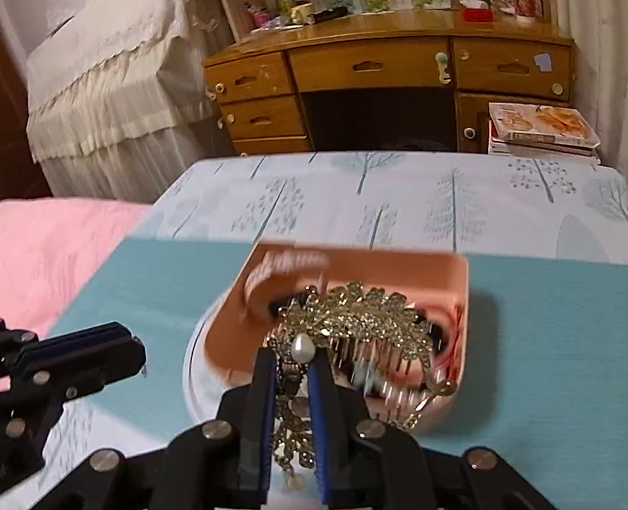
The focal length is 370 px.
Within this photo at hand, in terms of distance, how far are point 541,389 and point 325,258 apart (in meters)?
0.195

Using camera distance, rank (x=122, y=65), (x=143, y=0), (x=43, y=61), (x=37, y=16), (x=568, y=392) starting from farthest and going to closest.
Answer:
(x=37, y=16)
(x=43, y=61)
(x=122, y=65)
(x=143, y=0)
(x=568, y=392)

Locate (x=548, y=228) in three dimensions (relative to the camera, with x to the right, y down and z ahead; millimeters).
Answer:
(235, -27, 310)

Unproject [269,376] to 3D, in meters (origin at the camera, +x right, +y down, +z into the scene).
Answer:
(-0.013, 0.036, 0.103)

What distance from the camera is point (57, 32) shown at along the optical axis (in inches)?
54.99

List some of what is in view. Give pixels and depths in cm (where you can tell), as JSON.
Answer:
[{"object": "pink quilt", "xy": [20, 245], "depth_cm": 89.3}, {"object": "pink box", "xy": [459, 282]}, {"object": "round white mat", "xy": [196, 364]}, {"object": "pearl", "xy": [302, 348], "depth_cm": 11.7}, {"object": "wooden desk", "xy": [379, 78], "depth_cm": 95.7}]

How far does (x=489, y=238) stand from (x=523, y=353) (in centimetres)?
12.7

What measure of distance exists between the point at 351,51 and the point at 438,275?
0.891 metres

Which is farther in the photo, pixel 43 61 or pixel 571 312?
pixel 43 61

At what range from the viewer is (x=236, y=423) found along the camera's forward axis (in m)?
0.084

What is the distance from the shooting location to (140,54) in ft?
3.809

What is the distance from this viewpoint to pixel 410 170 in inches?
16.99

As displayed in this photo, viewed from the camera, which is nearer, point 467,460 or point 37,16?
point 467,460

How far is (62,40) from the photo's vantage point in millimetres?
1377

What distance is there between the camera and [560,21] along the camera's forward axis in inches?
28.58

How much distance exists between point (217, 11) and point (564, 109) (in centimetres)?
127.4

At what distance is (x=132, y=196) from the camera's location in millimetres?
1593

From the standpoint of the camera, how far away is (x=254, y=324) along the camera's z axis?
296mm
